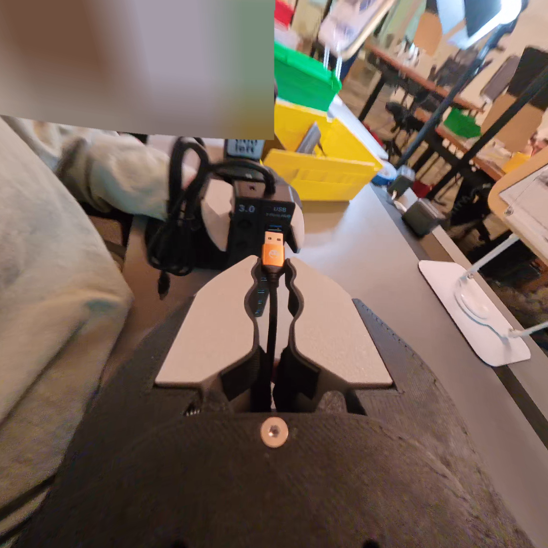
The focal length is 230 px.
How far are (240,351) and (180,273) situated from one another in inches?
7.12

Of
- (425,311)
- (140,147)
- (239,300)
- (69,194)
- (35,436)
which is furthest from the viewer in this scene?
(425,311)

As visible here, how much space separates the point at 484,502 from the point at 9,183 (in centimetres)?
28.6

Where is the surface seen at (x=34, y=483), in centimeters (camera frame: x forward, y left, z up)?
(18.9, 19.7, -17.2)

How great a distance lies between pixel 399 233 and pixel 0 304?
0.646m

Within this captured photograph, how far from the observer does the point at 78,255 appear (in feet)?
0.731

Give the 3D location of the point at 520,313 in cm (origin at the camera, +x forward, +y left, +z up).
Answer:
(186.0, -199.4, -31.8)

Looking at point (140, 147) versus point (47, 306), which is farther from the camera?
point (140, 147)

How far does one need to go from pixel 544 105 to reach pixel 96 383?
2180 mm

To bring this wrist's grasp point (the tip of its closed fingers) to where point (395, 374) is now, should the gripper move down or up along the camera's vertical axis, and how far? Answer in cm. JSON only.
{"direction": "down", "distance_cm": 3.7}

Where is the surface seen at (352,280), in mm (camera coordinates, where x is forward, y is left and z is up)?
(402, -136, -12)

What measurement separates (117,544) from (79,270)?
0.246m

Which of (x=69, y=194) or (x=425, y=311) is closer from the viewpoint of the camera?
(x=69, y=194)

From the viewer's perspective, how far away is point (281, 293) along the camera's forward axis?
33.6 centimetres

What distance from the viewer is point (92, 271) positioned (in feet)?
0.739

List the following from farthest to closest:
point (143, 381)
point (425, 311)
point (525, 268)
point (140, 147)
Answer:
1. point (525, 268)
2. point (425, 311)
3. point (140, 147)
4. point (143, 381)

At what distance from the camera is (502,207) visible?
41.2cm

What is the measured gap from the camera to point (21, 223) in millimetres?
174

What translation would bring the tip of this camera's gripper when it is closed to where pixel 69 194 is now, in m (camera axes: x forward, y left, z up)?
(0.089, 0.207, 0.072)

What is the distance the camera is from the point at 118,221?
1.134ft

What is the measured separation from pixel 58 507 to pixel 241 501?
0.034 m

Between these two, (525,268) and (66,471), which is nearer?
(66,471)

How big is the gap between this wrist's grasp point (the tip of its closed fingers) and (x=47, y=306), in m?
0.192

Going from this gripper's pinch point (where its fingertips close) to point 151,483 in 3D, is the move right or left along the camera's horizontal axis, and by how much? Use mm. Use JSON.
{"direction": "left", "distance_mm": 22}

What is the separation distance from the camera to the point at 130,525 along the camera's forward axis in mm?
38

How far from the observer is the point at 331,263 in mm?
412

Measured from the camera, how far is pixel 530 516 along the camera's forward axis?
10.47 inches
